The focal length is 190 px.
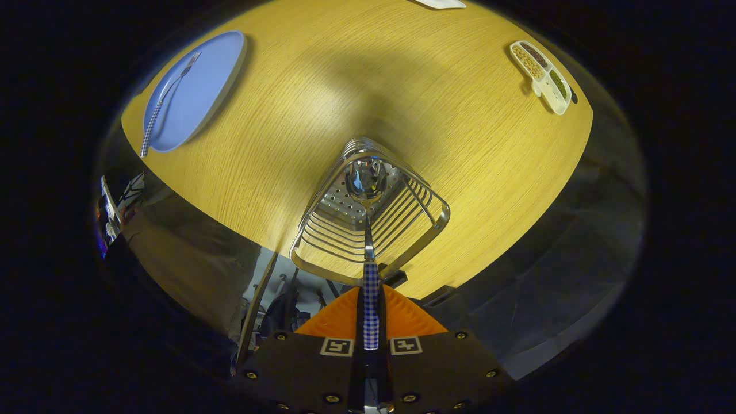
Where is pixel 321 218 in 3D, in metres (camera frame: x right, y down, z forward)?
(-0.062, 0.006, 0.220)

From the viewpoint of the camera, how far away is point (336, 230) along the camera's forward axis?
0.761 feet

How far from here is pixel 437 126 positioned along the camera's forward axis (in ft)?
0.568

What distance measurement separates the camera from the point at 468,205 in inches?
9.13

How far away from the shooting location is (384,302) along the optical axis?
108 mm

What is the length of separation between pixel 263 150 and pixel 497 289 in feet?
2.049

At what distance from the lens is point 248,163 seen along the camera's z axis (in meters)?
0.173

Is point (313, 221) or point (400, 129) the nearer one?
point (400, 129)

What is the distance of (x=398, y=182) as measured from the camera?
7.91 inches

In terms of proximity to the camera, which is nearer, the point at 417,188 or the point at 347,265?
the point at 417,188

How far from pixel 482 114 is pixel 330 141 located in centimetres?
17.8

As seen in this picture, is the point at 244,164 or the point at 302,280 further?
the point at 302,280

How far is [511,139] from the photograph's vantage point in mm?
180

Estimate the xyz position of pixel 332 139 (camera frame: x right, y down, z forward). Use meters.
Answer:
(-0.041, -0.088, 0.175)

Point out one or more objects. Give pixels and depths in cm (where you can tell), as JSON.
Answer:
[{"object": "bench", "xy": [460, 126], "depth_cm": 17.3}, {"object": "divided white dish", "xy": [544, 75]}, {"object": "checked spoon handle", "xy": [371, 305]}, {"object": "wire cutlery holder", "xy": [426, 230]}, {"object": "fork", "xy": [155, 114]}, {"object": "blue plate", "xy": [215, 75]}]

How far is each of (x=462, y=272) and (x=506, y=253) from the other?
0.438ft

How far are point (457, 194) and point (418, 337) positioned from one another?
0.202 metres

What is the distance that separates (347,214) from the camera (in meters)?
0.219
